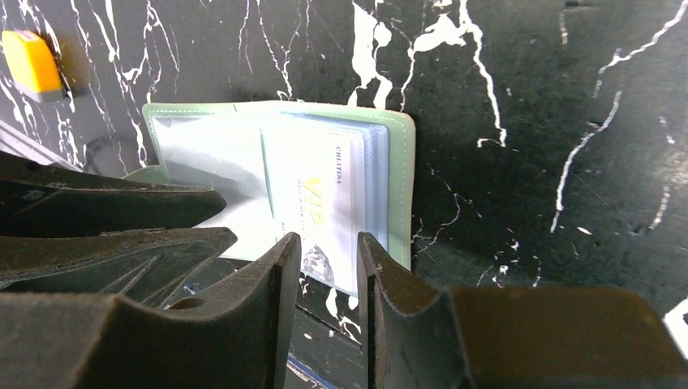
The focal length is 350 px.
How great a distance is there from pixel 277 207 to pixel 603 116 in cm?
15.0

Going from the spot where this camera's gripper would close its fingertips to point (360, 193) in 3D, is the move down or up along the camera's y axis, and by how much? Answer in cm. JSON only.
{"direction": "up", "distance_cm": 2.0}

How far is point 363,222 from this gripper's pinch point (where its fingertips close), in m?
0.028

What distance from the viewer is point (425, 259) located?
174 mm

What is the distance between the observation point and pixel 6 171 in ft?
0.462

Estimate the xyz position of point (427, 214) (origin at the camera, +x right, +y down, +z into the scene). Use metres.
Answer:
(0.038, 0.008, 0.163)

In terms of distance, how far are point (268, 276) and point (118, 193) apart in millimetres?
111

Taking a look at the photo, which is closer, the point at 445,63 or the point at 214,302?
the point at 214,302

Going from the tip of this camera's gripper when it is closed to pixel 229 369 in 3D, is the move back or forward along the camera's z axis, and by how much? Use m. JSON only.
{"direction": "back", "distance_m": 0.088}

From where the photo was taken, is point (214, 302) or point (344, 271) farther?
point (344, 271)

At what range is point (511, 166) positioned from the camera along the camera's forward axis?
13.4 cm

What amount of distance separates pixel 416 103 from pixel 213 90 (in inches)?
4.99

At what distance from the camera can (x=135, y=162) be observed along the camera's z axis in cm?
30.0

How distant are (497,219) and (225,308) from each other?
4.62 inches

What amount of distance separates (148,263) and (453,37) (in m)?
0.158

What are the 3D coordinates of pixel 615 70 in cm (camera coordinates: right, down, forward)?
(8.3, -3.9, 10.6)

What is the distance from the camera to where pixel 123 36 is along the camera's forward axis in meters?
0.235

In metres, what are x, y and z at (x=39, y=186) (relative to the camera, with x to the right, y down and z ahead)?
(-0.127, -0.005, 0.145)

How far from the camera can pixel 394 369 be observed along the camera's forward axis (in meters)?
0.062

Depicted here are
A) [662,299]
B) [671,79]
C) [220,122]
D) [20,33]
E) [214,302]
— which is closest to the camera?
[214,302]

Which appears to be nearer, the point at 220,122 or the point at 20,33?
the point at 220,122

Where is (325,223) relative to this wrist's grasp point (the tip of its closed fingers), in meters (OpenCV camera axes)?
(-0.002, -0.005, 0.032)

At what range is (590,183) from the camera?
0.122 m

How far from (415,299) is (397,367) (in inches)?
0.75

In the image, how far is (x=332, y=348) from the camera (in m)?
0.257

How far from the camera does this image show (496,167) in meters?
0.137

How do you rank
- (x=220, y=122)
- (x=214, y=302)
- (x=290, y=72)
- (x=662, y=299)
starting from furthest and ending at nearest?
(x=220, y=122), (x=290, y=72), (x=662, y=299), (x=214, y=302)
